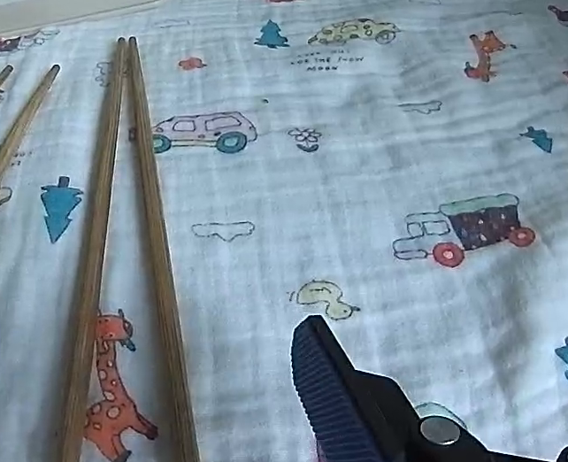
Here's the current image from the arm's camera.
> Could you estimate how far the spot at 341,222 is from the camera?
Roughly 20.0 centimetres.
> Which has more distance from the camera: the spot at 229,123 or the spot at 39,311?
It would be the spot at 229,123.
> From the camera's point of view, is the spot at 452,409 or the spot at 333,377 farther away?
The spot at 452,409 sits farther back.
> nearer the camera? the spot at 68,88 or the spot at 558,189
The spot at 558,189 sits closer.
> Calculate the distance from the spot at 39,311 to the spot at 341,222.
~11.1 centimetres
